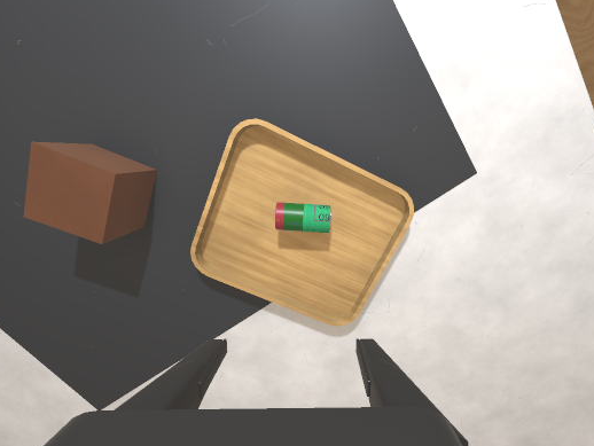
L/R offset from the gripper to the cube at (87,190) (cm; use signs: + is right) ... -16
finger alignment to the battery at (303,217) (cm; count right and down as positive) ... (+0, -4)
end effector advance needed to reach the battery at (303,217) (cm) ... 14
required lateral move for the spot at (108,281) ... left
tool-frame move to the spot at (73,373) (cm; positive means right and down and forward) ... (-28, +14, +20)
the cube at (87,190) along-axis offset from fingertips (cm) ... 11
